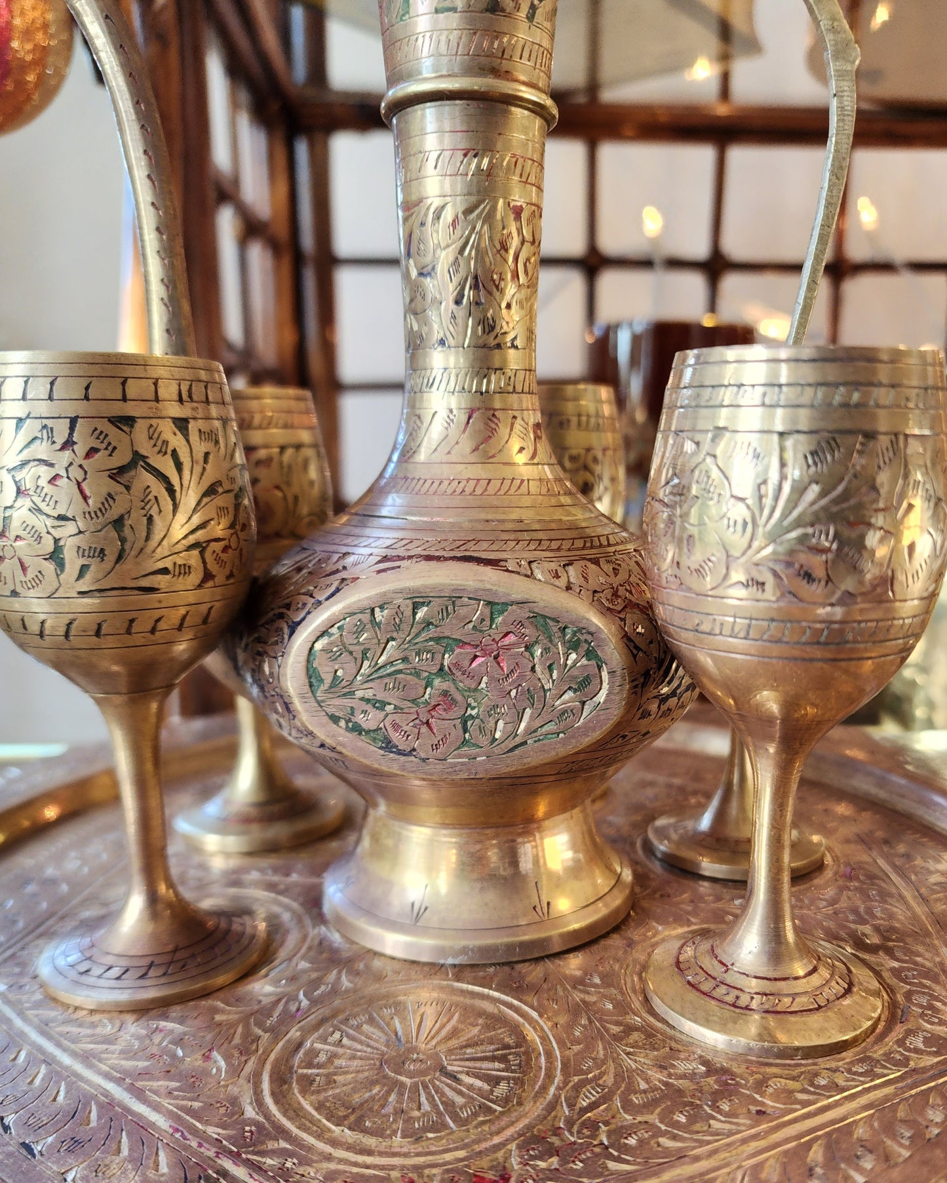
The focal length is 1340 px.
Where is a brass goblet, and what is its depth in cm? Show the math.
Location: (280, 525)
Opposite edges: (252, 852), (288, 387)
Apparent span = sqrt((288 - 252)**2 + (852 - 387)**2) = 466 px
True span ~ 11.2 cm
Distance from the camera = focal length * true span / apparent span = 1340 * 11.2 / 466 = 32.2 cm
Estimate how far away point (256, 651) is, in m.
0.260
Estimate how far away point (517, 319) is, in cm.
26.3
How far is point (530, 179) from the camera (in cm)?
25.9
